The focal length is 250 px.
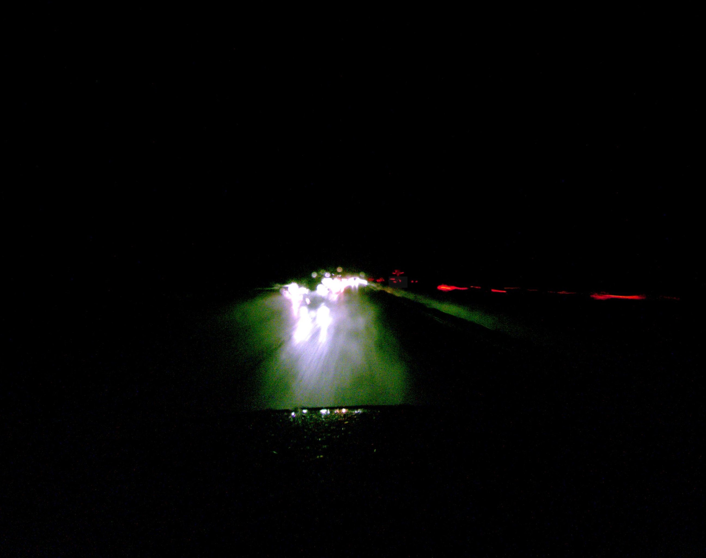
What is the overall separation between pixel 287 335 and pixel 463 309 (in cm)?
569

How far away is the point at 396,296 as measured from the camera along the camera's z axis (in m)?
18.6

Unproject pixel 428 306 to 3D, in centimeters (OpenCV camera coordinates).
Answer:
(313, 106, 1046)

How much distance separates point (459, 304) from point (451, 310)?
0.47 metres

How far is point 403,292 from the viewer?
1636cm

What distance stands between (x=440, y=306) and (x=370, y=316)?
3.21 m

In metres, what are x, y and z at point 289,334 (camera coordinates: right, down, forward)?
(-2.08, 1.67, 7.91)

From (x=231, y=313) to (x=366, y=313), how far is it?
7.59m

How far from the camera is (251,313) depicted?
13.5 meters

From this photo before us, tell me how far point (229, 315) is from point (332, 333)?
7736mm

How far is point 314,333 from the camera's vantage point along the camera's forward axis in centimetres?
797

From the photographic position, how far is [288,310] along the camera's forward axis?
564 inches

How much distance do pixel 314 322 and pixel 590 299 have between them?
18.0 m

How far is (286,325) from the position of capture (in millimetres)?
9303

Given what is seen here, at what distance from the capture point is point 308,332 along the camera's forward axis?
813 cm

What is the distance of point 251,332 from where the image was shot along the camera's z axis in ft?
27.1

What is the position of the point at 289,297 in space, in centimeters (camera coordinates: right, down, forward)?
(-637, 157, 2434)

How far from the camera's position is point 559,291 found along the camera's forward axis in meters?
18.7
